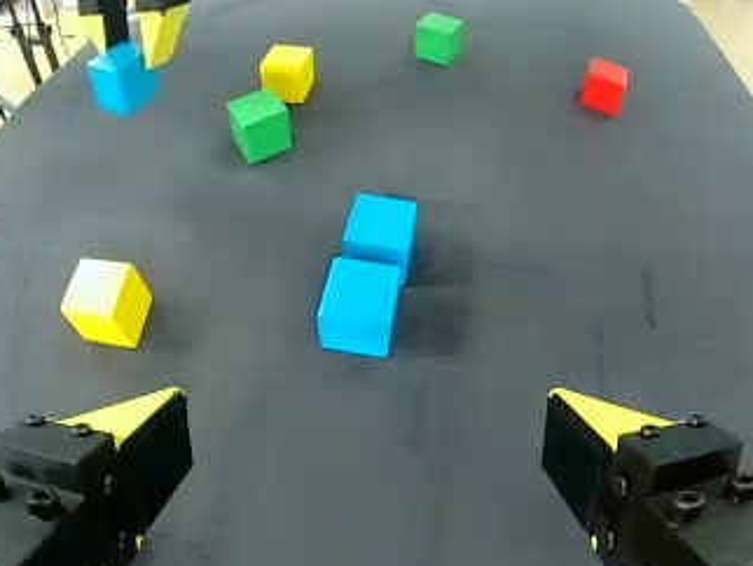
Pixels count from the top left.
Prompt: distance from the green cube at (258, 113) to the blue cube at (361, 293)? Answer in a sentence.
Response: The estimated distance from the blue cube at (361, 293) to the green cube at (258, 113) is 14 cm.

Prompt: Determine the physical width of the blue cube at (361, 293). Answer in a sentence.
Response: The real width of the blue cube at (361, 293) is roughly 3 cm.

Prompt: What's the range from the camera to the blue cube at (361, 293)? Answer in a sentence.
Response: The depth of the blue cube at (361, 293) is 20 cm.

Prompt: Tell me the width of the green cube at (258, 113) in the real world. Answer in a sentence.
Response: The green cube at (258, 113) has a width of 3 cm.

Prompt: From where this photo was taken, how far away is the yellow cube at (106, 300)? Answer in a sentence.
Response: The camera is separated from the yellow cube at (106, 300) by 19 cm.

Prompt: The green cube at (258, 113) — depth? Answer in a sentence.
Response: The green cube at (258, 113) lies at roughly 28 cm from the camera.

